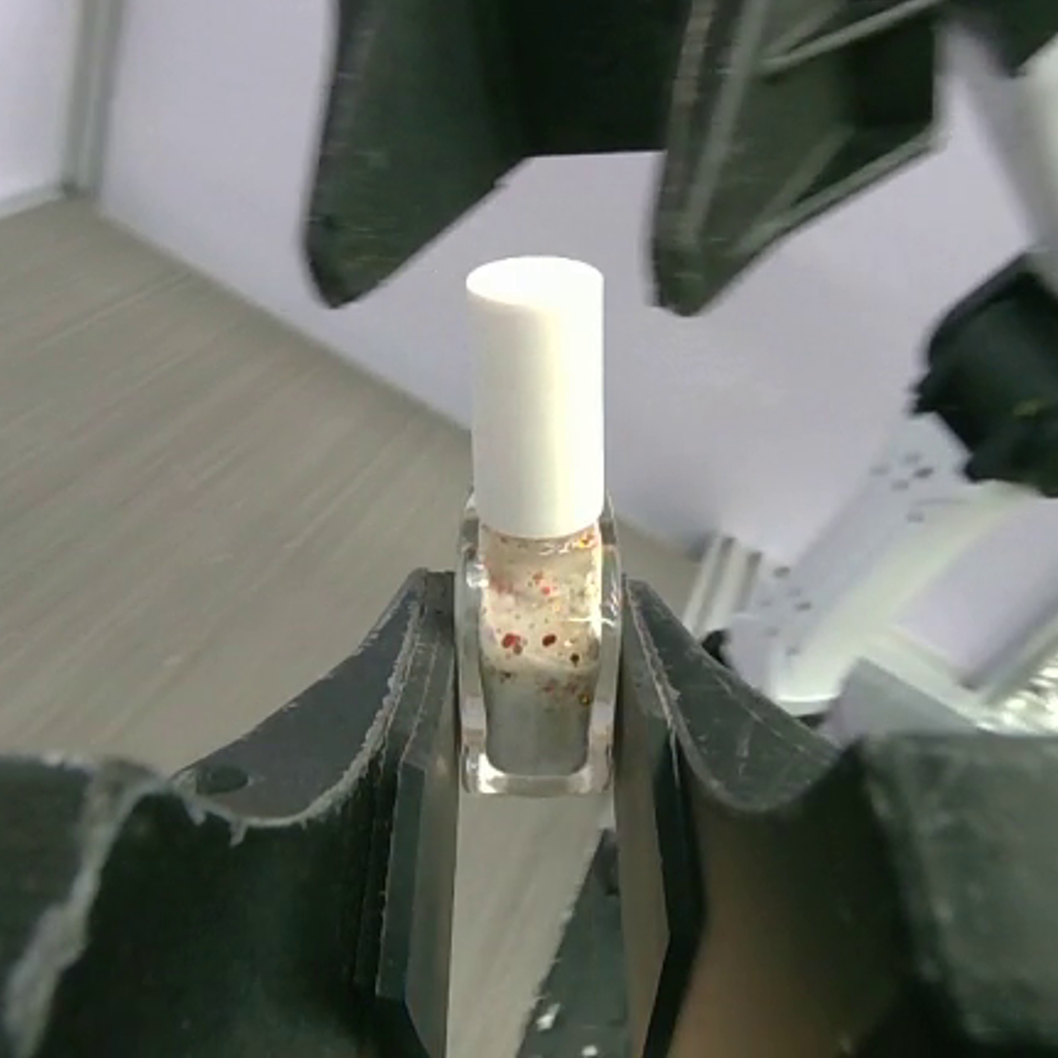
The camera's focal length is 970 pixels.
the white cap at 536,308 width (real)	15 millimeters
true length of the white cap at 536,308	33 millimeters
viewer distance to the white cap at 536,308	101 millimeters
